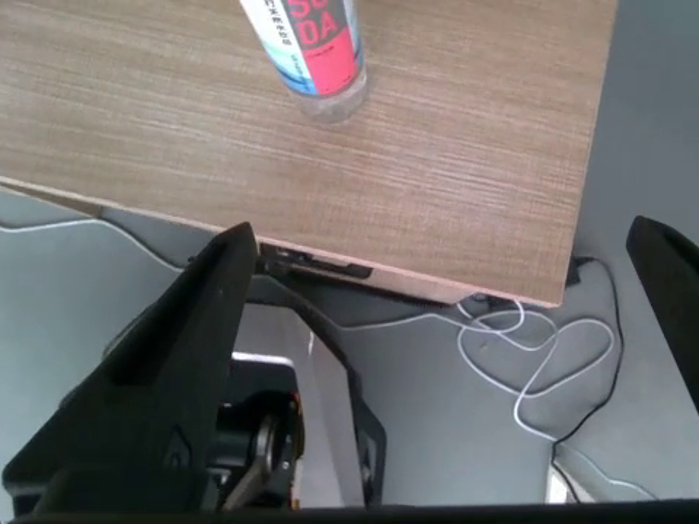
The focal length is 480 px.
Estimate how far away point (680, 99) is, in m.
1.151
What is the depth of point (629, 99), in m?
1.150
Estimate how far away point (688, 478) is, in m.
1.049
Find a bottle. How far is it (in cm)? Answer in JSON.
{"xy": [305, 28], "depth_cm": 24.1}
